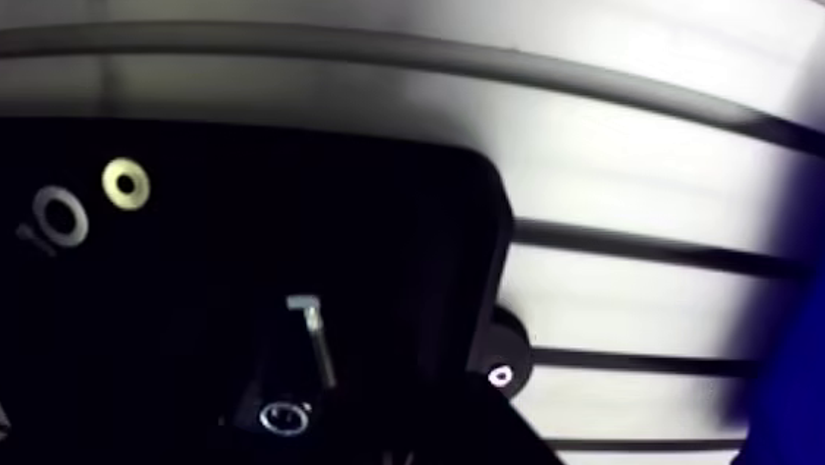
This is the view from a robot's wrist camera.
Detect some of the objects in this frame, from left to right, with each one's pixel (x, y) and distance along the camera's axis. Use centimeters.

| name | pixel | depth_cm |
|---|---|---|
| silver metal ring | [50, 192] | 15.5 |
| silver metal ring | [137, 198] | 15.8 |

